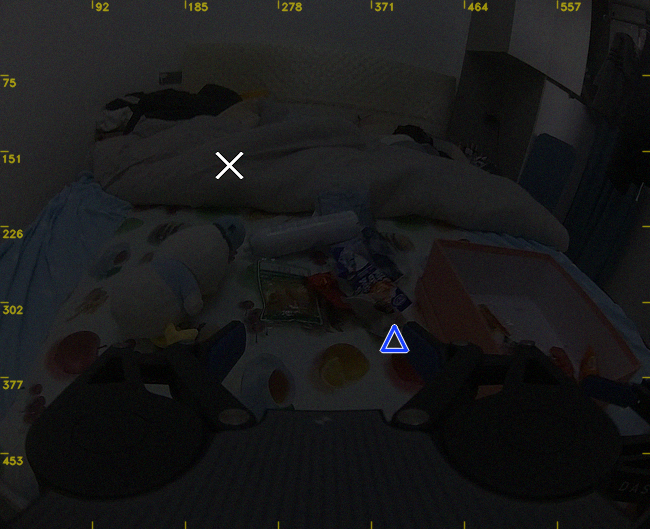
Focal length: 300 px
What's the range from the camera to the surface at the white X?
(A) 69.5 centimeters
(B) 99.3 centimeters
(A)
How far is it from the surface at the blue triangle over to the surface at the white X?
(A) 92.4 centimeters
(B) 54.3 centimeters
(B)
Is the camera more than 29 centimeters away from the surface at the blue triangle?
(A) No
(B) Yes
(B)
